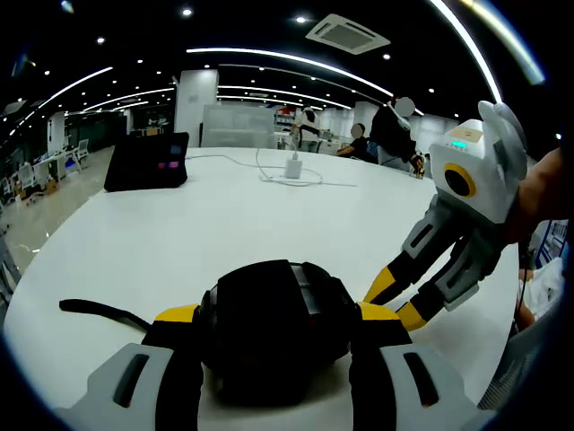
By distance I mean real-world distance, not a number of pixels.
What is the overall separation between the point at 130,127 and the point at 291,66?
4.817 meters

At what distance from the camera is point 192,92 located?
3.742 m

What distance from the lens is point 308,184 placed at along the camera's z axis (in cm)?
51.8

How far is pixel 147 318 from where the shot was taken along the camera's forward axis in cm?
11.9

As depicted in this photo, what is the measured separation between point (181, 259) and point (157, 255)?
1.37 inches

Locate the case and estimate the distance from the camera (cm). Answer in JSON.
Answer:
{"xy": [273, 327], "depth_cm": 6.7}

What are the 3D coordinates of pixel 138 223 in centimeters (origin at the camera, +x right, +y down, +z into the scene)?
(-23.3, 0.8, 24.5)

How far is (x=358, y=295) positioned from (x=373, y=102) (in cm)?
682.9

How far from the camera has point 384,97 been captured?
4.371m

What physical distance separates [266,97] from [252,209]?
19.866 ft

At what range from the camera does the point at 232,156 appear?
2.487ft

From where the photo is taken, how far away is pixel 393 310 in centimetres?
16.4

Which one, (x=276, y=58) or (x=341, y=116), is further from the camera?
(x=341, y=116)

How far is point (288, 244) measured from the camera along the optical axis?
0.258m

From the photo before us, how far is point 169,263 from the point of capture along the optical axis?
0.188 metres

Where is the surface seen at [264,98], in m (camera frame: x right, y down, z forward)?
(-0.553, -3.735, 5.069)

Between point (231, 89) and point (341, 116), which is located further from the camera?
point (341, 116)

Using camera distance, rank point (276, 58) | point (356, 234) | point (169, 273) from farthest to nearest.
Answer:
point (276, 58) > point (356, 234) > point (169, 273)
